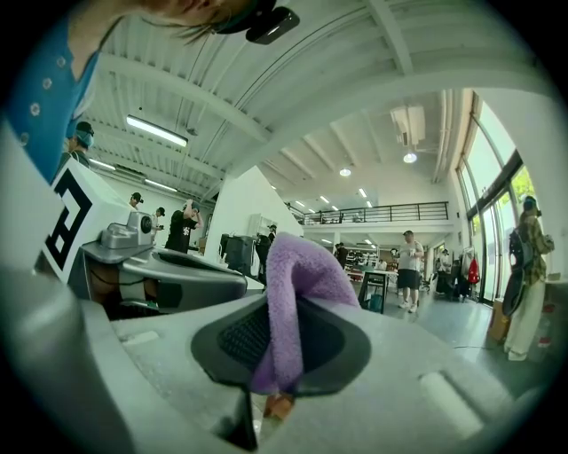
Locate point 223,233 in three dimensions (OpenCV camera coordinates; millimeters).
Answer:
(-1505, 141, 3026)

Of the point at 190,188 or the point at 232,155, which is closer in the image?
the point at 232,155

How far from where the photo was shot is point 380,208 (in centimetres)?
550.9

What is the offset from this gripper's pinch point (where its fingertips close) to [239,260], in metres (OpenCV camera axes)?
(-0.945, 0.607, 2.484)

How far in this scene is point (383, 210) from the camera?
537.3 cm

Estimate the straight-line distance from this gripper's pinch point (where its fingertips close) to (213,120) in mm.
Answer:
2614

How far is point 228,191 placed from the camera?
3.026 metres

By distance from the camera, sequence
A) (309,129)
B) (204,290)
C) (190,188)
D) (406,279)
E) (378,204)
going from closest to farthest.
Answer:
(204,290)
(309,129)
(406,279)
(190,188)
(378,204)

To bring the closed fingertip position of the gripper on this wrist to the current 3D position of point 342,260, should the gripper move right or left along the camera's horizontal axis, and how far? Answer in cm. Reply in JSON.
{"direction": "right", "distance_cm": 226.5}

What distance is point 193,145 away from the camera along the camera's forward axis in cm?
223.3

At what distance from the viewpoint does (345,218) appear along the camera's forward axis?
6810 millimetres

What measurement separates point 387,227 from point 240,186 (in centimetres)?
611.4

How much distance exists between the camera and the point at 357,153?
5.452 meters

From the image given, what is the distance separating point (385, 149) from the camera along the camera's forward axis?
4.561 m

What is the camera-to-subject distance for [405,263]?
1916mm

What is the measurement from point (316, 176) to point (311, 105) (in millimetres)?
6502

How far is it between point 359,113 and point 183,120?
5209 millimetres

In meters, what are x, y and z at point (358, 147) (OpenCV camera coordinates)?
(3.271, -3.612, 5.068)

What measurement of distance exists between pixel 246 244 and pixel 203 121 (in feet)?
7.854

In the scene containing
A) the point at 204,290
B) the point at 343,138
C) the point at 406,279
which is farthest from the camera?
the point at 343,138

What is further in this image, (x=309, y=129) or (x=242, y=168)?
(x=242, y=168)

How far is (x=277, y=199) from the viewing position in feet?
16.359

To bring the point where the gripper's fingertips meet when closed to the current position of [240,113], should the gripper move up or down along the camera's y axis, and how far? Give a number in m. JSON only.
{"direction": "up", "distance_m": 1.653}

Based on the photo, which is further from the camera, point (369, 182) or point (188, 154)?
point (369, 182)

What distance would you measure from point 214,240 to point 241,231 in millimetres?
1122

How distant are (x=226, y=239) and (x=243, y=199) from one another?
1502 mm

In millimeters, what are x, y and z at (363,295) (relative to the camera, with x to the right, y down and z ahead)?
(1394, 1230, 2075)
